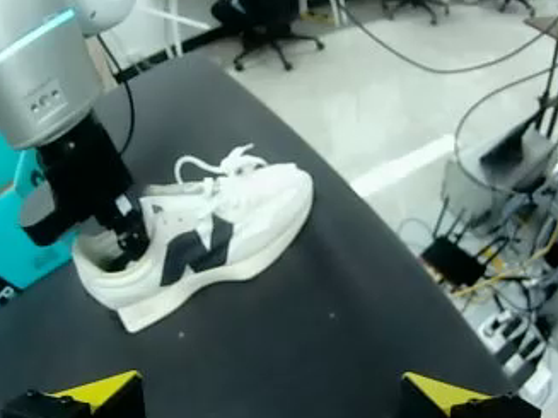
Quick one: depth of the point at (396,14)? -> About 292.6 cm.
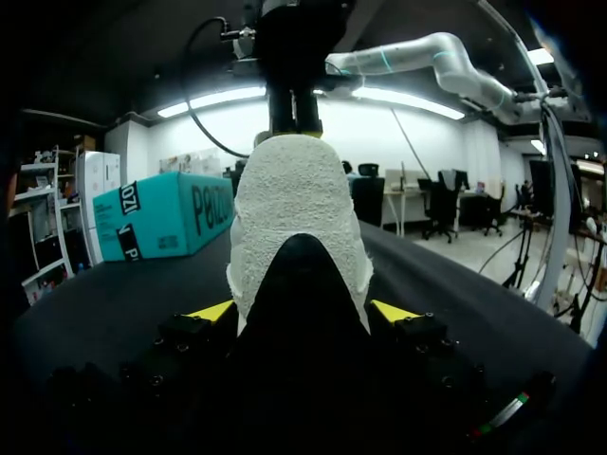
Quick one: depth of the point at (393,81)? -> About 249.3 cm.
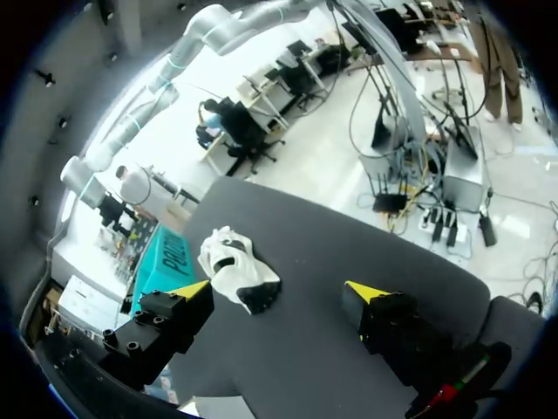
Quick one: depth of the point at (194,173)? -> About 300.3 cm.
